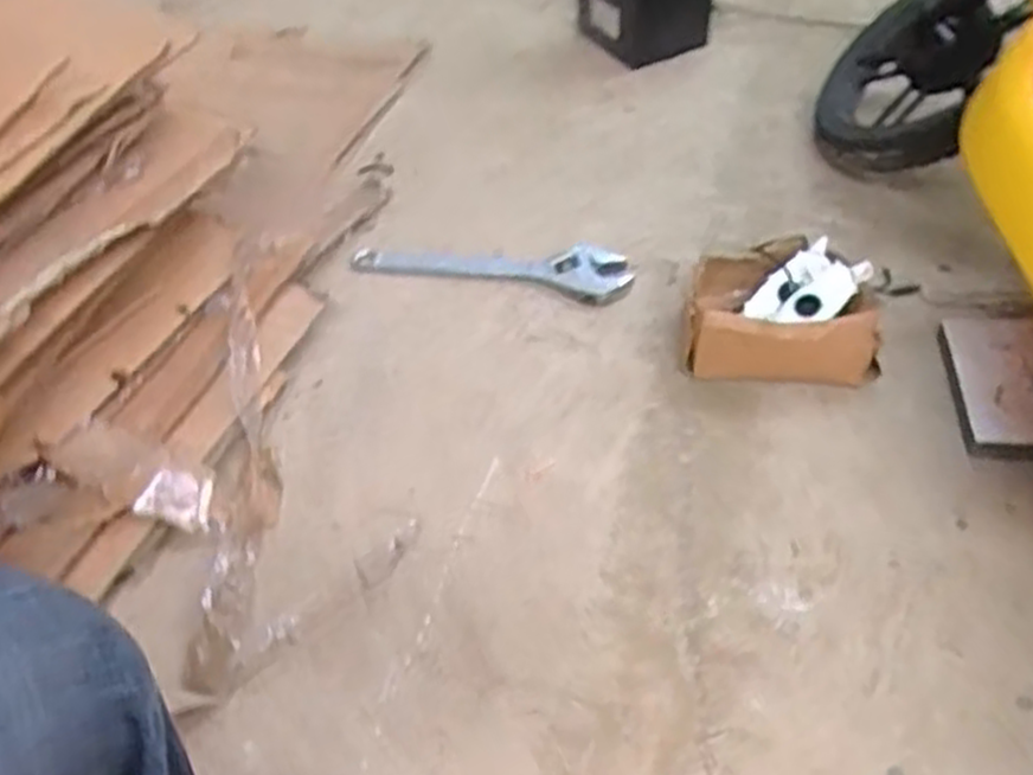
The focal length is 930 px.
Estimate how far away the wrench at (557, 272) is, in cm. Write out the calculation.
Edge pixels: (362, 248), (629, 286)
True size across the view ≈ 33.9 cm
Size in pixels = √((629 - 362)² + (286 - 248)²) = 270 px
Depth = focal length × true size / size in pixels = 930 × 33.9 / 270 = 116.8 cm
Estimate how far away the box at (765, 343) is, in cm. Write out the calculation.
Edge pixels: (684, 310), (878, 311)
True size across the view ≈ 21.8 cm
Size in pixels = √((878 - 684)² + (311 - 310)²) = 194 px
Depth = focal length × true size / size in pixels = 930 × 21.8 / 194 = 104.5 cm
